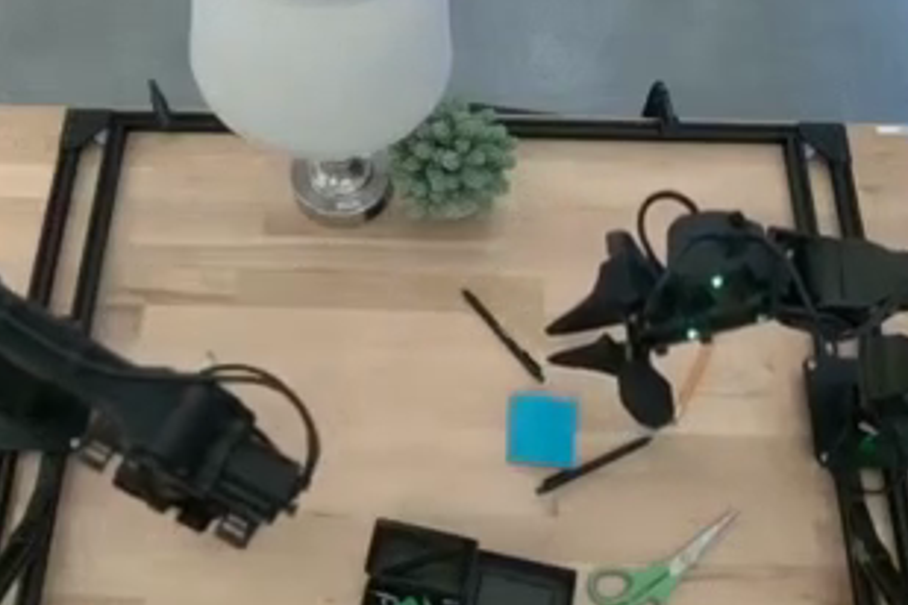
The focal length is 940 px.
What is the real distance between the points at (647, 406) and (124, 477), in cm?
47.5
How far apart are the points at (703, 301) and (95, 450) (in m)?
0.56
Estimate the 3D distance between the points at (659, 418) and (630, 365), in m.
0.06
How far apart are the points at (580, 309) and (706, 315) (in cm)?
12.4
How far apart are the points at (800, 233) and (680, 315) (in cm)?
11.9
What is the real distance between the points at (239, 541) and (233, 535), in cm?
0.8
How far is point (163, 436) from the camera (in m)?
0.70
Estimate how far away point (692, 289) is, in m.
0.81
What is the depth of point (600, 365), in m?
0.86
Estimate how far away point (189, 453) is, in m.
0.71
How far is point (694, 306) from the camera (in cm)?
80.5
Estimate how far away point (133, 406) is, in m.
0.69
